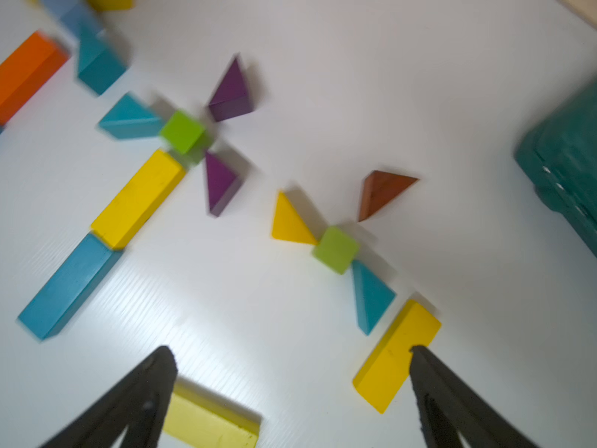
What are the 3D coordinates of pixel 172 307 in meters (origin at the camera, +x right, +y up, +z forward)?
(-0.117, -0.072, 0.229)

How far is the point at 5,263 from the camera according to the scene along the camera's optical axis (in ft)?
0.723

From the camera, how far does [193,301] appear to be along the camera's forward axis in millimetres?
231

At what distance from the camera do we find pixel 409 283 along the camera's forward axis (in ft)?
0.818

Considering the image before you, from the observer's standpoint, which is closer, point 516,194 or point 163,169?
point 163,169

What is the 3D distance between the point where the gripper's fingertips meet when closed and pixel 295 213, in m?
0.140

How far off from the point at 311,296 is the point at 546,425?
0.245m

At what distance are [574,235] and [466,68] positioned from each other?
0.196 m

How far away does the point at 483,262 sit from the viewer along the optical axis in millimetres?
257

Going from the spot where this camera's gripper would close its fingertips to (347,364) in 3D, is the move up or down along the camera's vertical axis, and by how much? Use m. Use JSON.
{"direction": "down", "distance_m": 0.072}

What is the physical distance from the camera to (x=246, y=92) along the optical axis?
22.8 cm

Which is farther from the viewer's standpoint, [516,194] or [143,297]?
[516,194]

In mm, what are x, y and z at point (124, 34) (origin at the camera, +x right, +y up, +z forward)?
(-184, 186, 253)

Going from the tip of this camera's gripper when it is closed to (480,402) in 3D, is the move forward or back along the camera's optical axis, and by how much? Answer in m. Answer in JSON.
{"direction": "back", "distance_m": 0.024}

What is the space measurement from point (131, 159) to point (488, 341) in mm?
384

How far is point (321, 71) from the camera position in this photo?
266 mm

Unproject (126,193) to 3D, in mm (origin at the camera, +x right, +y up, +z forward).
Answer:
(-159, 26, 224)

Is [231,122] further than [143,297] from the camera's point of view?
Yes

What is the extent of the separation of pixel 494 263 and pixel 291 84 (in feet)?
0.873

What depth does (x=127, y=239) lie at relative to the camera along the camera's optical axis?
0.228 meters

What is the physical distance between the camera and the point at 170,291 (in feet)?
0.756

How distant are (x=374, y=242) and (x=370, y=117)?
12.2cm

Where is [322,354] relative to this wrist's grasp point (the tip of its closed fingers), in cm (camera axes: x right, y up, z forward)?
(2.5, -6.4, 13.9)

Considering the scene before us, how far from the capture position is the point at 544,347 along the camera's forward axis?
0.833 feet

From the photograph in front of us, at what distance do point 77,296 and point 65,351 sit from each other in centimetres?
5.0
